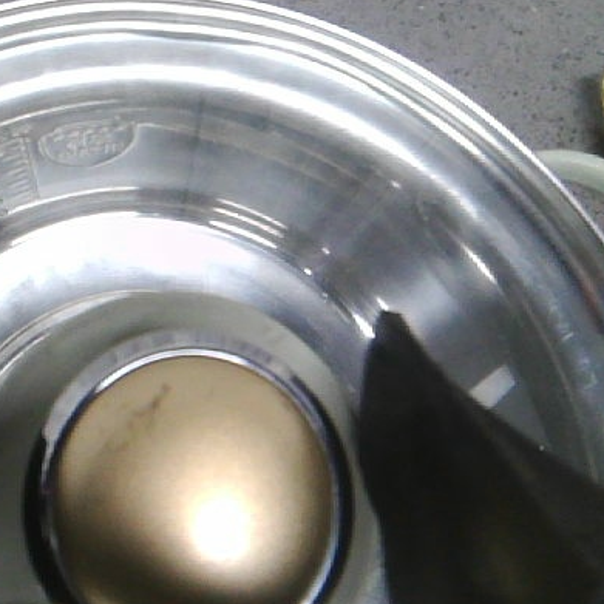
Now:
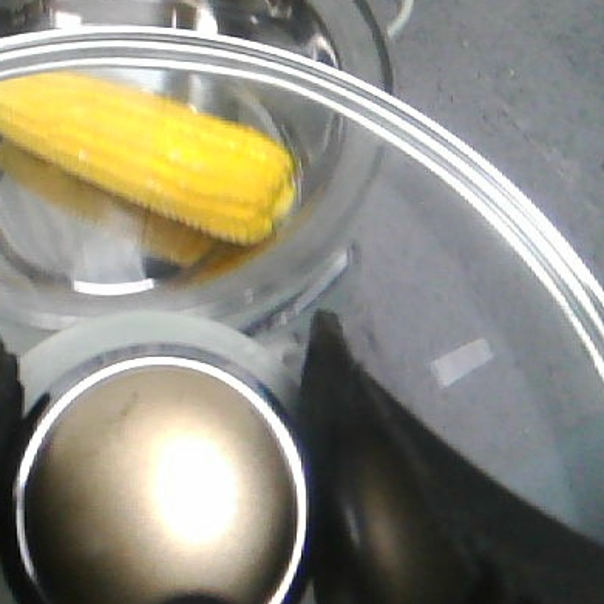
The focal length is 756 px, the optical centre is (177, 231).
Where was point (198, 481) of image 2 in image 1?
moved
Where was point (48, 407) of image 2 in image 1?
moved
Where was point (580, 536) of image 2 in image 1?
on the gripper
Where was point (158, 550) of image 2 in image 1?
moved
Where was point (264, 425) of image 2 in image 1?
moved
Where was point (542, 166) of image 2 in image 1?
out of view
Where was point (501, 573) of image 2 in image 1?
on the gripper
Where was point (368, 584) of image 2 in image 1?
on the gripper
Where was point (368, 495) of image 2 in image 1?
on the gripper
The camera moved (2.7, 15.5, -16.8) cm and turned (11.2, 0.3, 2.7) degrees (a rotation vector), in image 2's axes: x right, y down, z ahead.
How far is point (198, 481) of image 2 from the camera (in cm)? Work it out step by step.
In image 1: it moved, so can't triangulate
Depth by eye ≈ 9.9 cm
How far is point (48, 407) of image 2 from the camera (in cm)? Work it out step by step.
In image 1: it moved, so can't triangulate
Depth by eye ≈ 10.3 cm
